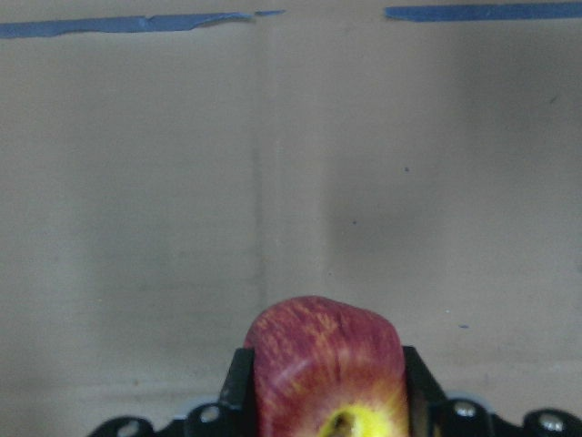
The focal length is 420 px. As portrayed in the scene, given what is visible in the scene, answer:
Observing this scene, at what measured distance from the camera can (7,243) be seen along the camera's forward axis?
0.271 metres

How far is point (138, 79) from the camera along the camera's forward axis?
10.42 inches

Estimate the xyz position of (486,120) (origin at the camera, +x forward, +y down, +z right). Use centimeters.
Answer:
(27.4, -6.4, 12.6)

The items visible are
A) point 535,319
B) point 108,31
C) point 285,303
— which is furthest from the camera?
point 535,319

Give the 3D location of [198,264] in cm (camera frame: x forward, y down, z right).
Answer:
(27.5, 2.9, -6.1)

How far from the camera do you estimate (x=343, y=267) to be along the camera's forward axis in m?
0.278

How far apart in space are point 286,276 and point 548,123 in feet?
0.650

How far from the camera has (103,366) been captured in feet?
0.914

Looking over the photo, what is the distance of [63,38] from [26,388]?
0.227 metres

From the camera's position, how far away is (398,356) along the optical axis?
0.465ft

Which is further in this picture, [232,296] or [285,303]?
[232,296]

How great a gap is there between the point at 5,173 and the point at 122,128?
0.261 feet

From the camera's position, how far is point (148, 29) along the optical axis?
0.861ft

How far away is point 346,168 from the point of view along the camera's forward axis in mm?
273

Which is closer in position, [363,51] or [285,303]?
[285,303]

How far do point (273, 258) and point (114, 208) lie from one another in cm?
10.7

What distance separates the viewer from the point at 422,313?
282mm
